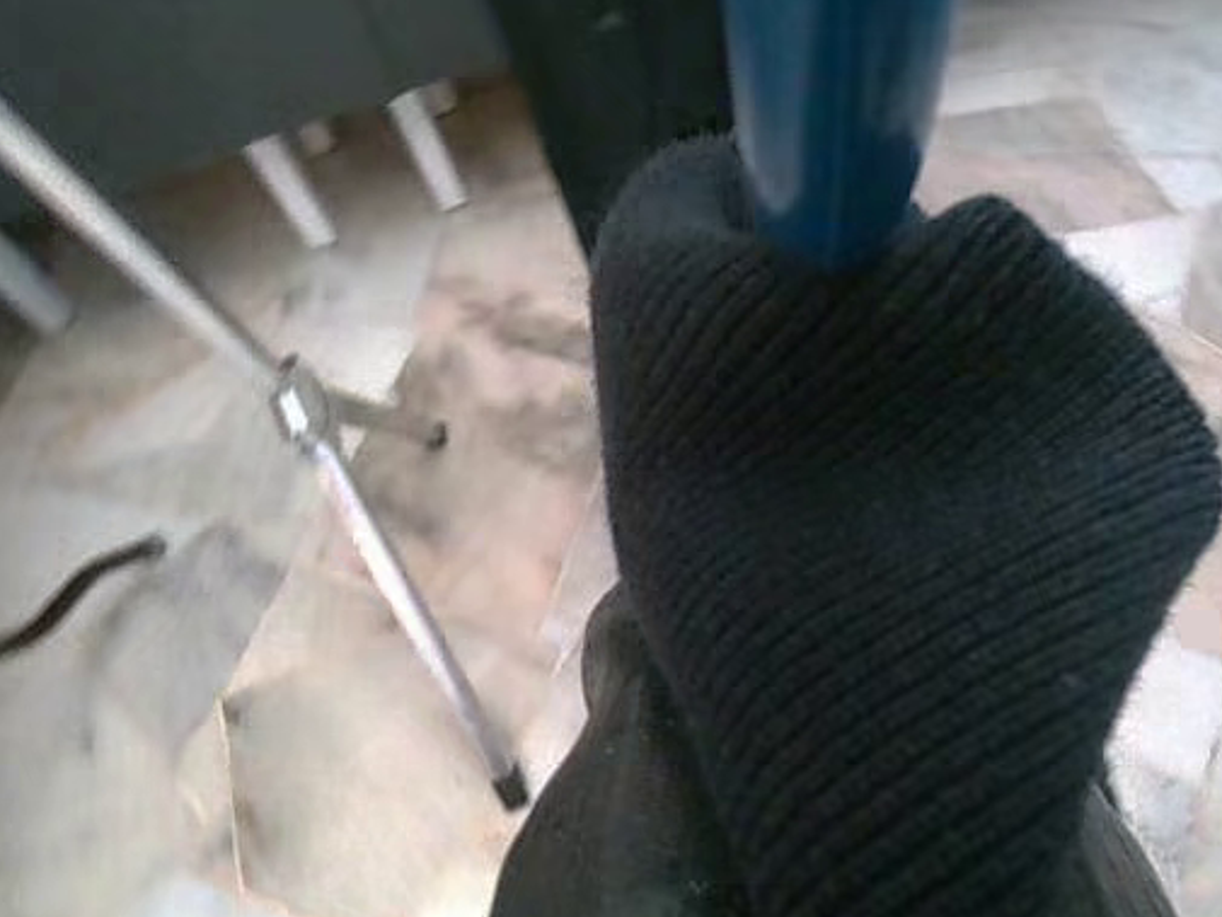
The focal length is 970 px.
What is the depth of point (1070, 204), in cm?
108.0
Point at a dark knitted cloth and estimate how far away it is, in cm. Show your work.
Pixel: (918, 485)
Edge pixels: (659, 660), (1159, 621)
Apparent size = sqrt((1159 - 659)^2 + (660 - 621)^2) = 502 px
True size: about 3.1 cm
Distance = focal length * true size / apparent size = 970 * 3.1 / 502 = 6.0 cm
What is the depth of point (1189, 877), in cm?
71.4
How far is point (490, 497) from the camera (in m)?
0.99
